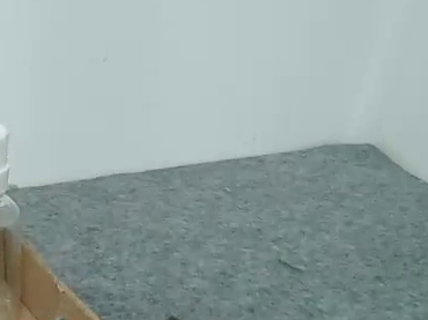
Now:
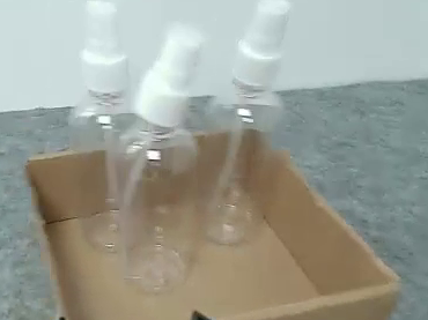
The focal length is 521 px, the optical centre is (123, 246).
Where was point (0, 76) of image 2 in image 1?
out of view
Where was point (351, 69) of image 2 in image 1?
[96, 165]
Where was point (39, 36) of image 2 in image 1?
out of view
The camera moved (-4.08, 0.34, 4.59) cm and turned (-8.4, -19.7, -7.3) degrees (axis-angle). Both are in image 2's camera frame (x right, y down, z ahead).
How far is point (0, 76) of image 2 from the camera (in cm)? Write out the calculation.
Match in image 1: out of view, so can't triangulate
Estimated depth ≈ 53.8 cm
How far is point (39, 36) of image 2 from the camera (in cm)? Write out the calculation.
Match in image 1: out of view, so can't triangulate
Estimated depth ≈ 51.5 cm
